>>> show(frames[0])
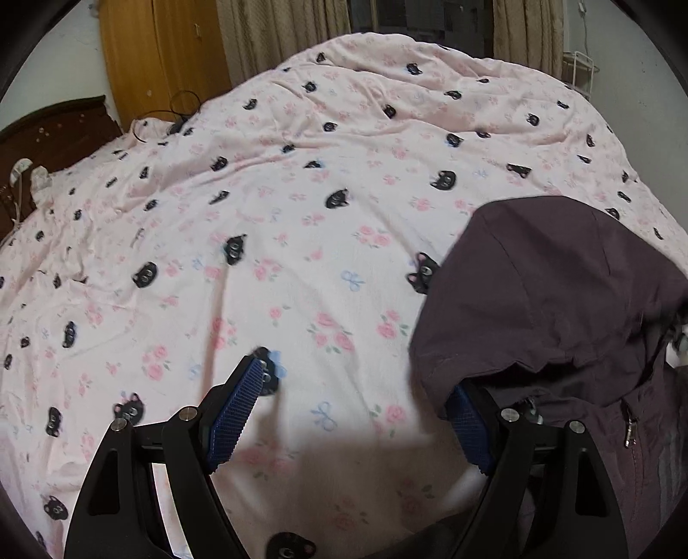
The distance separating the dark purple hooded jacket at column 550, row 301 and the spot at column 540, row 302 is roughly 0.3 in.
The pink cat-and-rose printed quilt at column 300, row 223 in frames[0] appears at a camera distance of 9.6 in.
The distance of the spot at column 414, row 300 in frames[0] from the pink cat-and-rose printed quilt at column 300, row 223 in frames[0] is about 5.2 in.
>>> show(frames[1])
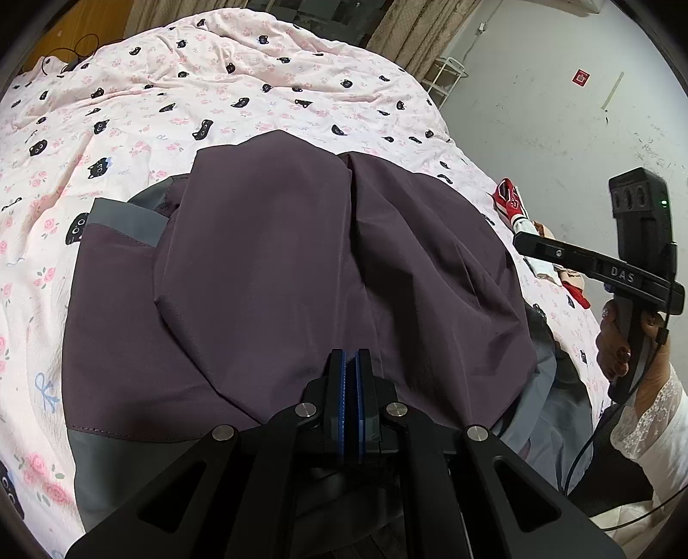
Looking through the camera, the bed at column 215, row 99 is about 12.8 in away.
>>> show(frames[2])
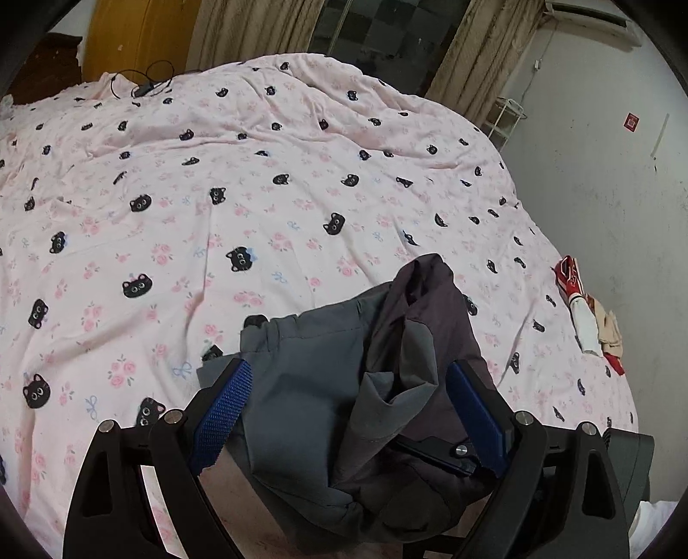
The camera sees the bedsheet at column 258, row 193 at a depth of 13.6 in.
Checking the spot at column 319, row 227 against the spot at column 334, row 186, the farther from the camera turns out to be the spot at column 334, row 186.
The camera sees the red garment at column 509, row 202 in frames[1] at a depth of 18.1 in.
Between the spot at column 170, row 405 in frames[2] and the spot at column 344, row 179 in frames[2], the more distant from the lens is the spot at column 344, row 179 in frames[2].
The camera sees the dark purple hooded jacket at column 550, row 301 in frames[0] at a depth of 4.5 in.
